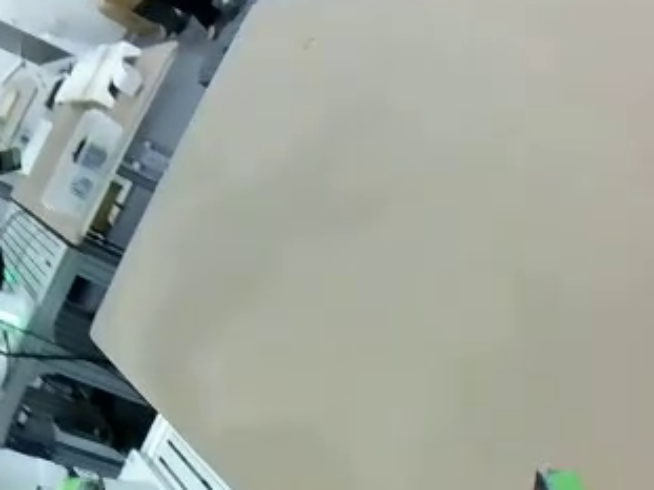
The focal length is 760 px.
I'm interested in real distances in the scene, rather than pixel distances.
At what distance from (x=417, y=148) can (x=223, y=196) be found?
0.344 metres

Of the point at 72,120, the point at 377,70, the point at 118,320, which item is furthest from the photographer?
the point at 72,120

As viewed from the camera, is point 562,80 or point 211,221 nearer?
point 562,80

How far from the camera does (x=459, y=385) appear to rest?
53.8cm

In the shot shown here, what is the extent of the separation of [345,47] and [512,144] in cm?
34.9

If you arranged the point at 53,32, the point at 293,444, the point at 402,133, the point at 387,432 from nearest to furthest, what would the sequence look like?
the point at 387,432
the point at 293,444
the point at 402,133
the point at 53,32

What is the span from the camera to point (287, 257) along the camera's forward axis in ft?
2.580

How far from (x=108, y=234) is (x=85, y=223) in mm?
73

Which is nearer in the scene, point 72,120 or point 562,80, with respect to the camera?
point 562,80

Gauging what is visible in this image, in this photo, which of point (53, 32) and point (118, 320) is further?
point (53, 32)

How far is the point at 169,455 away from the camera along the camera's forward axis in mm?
1087

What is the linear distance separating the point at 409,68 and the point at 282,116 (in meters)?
0.218

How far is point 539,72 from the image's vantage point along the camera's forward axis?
0.617 metres

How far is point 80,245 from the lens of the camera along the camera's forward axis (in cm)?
198.6

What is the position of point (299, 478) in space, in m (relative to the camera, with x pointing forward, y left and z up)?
(0.622, 0.022, -0.196)

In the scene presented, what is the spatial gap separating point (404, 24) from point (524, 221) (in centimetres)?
34.4

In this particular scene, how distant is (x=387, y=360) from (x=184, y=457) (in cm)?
55.2

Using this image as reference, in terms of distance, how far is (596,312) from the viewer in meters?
0.476

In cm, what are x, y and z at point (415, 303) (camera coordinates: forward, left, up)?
(61.2, -7.1, -4.7)

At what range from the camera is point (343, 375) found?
2.097 feet

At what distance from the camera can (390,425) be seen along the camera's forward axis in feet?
1.874

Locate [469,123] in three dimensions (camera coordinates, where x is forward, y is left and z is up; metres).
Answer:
(0.657, -0.126, 0.107)

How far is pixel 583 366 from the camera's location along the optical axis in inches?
18.31
